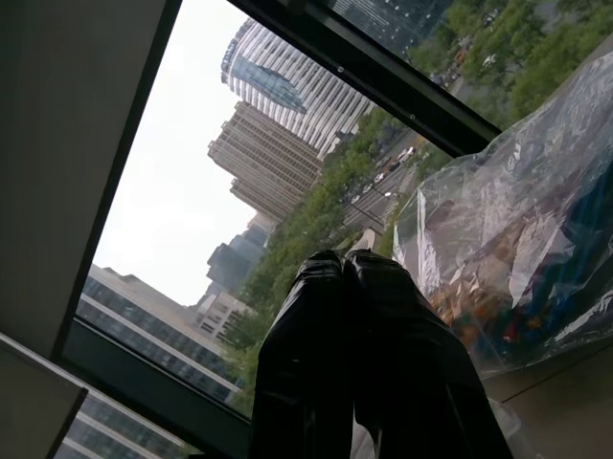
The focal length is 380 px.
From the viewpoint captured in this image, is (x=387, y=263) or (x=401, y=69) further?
(x=401, y=69)

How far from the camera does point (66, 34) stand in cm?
81.6

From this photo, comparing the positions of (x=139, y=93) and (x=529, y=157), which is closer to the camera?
(x=529, y=157)

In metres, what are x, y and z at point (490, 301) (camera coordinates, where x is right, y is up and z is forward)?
(0.140, -0.051, 0.280)

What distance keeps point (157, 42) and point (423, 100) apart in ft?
1.971

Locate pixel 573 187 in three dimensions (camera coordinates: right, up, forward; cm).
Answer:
(19.2, 3.2, 26.5)

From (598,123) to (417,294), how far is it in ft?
0.930

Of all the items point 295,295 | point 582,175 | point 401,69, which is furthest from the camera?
point 401,69

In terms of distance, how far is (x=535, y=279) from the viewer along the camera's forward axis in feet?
0.847

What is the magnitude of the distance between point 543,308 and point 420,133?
0.647 metres

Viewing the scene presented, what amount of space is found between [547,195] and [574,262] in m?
0.060

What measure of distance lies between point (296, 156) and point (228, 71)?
13.51 inches

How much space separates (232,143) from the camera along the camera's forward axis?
1127mm

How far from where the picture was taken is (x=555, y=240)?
0.853 feet

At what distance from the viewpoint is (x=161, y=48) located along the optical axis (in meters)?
0.845

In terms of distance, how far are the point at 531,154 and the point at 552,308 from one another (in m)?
0.137

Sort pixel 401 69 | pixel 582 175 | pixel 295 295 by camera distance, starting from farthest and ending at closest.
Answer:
pixel 401 69 → pixel 582 175 → pixel 295 295

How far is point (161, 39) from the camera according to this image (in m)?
0.837

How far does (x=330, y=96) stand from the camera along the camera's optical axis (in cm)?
112.2

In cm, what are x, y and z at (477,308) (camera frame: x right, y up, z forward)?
(13.4, -5.7, 28.8)

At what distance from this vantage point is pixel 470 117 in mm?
813

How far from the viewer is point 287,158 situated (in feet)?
3.971

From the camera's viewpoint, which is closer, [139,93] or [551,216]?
[551,216]
